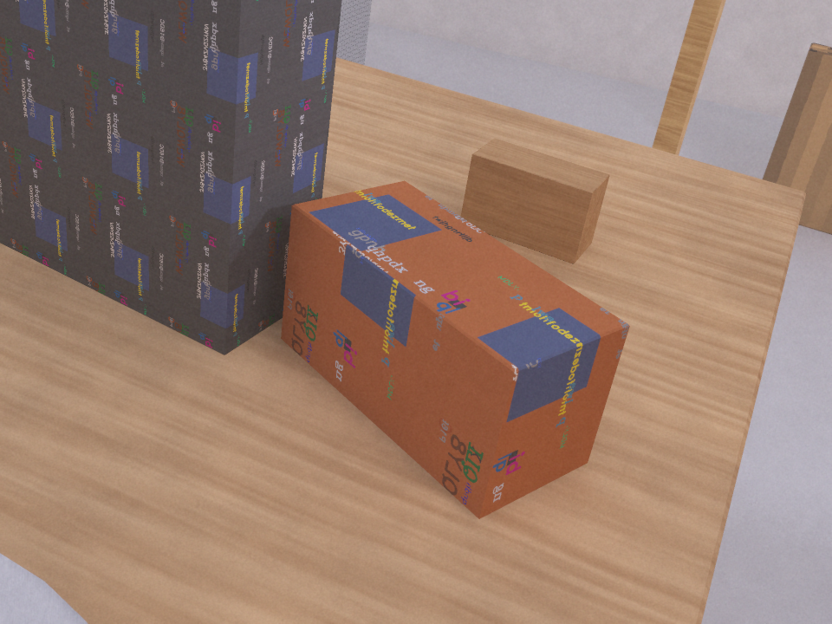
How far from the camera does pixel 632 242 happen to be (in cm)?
58.0

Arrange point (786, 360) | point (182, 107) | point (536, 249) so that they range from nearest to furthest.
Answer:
point (182, 107), point (536, 249), point (786, 360)

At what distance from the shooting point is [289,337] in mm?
435

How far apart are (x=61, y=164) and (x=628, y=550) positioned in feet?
0.951

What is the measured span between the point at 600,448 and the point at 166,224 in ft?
0.675

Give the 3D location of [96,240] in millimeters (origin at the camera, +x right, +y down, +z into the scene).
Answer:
(-144, -32, 437)

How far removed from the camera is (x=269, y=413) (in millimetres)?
395

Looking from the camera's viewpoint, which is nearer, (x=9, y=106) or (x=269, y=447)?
(x=269, y=447)

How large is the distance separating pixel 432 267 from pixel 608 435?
0.111 metres

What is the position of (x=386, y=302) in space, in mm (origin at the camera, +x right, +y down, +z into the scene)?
(-11, -4, 370)

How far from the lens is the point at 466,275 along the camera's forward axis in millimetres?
374

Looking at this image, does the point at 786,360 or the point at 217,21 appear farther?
the point at 786,360

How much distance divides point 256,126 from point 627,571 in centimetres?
21.9

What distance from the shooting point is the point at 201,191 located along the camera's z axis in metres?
0.391

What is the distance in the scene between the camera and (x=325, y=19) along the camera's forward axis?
393 millimetres

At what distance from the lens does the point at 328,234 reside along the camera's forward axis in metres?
0.390

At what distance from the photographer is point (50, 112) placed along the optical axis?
1.373 ft
